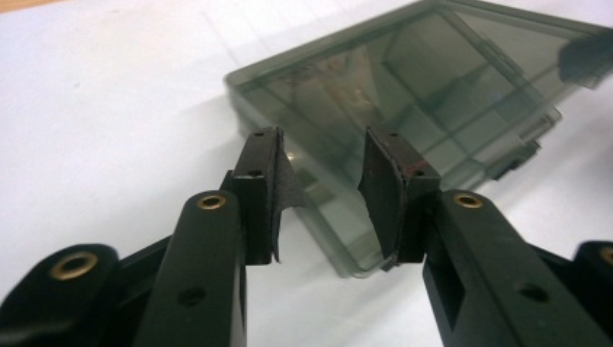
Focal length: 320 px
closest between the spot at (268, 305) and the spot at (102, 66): the spot at (268, 305)
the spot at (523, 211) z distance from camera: 0.235 metres
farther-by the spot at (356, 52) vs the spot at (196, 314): 0.177 metres
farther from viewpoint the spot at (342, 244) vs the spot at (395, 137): the spot at (342, 244)
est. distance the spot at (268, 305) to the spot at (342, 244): 0.059 metres
